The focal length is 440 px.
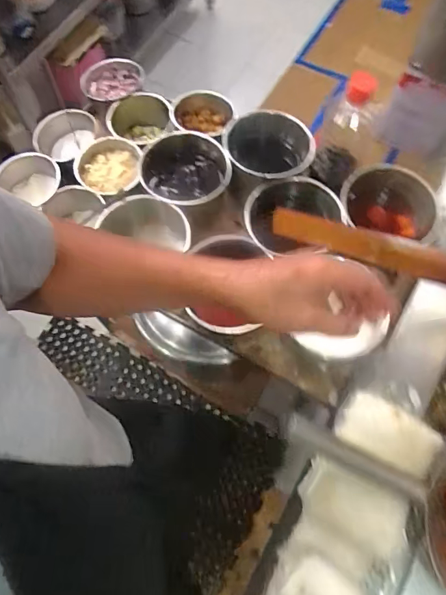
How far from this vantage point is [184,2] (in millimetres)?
1849

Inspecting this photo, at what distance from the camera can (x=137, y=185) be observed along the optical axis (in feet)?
2.38

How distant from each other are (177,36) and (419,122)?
1101mm

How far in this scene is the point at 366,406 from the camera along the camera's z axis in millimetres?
584

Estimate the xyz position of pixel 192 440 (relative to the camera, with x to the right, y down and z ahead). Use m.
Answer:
(-0.093, 0.417, 1.307)

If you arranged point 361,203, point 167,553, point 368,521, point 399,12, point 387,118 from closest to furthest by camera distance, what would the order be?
point 368,521
point 361,203
point 167,553
point 387,118
point 399,12

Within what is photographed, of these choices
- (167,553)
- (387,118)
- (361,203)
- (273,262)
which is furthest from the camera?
(387,118)

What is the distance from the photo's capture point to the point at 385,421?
1.885ft

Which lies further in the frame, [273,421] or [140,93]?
[273,421]

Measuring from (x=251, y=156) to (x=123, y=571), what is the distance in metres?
1.11

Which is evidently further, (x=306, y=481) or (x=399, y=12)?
(x=399, y=12)

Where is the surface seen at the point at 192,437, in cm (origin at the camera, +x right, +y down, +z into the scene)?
(-9.3, 40.9, 130.9)

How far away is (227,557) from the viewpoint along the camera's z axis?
1175mm

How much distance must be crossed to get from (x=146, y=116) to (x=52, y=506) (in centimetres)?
107.9

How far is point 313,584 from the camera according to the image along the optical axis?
499 millimetres

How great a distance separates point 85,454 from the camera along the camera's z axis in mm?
277

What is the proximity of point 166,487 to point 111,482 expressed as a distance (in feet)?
0.53

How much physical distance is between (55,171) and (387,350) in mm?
631

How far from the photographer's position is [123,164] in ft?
2.48

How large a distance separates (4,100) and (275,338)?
1.12 m

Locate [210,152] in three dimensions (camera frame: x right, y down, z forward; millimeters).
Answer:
(-22, -251, 749)

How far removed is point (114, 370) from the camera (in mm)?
1355

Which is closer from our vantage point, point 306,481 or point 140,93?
point 306,481
